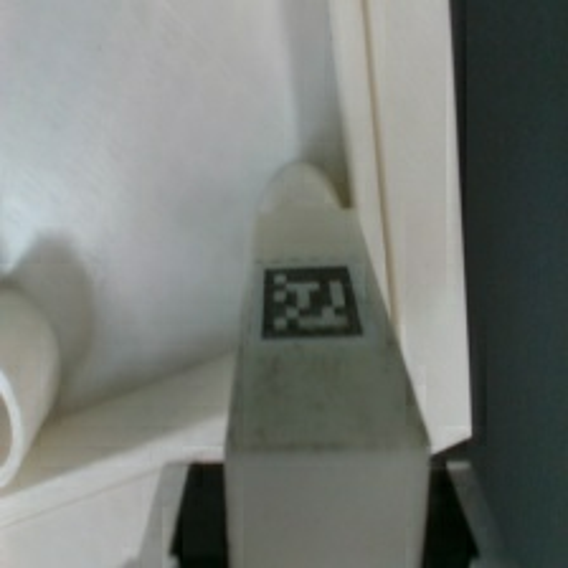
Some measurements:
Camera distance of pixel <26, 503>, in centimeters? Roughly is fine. roughly 14 centimeters
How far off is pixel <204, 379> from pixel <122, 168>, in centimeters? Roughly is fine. roughly 5 centimeters
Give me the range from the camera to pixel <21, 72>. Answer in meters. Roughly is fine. roughly 0.13 meters
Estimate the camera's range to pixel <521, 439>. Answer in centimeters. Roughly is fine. roughly 17 centimeters
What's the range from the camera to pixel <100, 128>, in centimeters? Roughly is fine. roughly 14 centimeters
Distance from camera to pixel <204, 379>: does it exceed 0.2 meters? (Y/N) N
